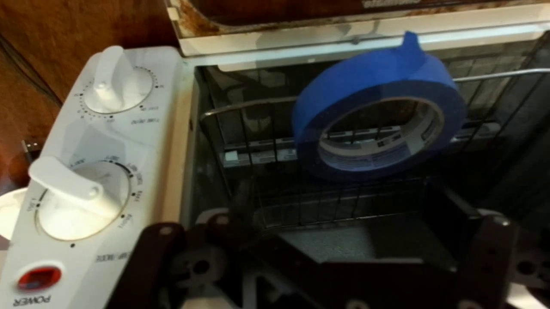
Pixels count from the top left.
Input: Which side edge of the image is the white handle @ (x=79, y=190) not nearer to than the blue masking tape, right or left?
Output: right
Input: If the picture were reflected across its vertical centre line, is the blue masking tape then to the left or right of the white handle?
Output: left
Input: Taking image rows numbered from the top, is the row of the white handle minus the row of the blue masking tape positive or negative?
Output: positive
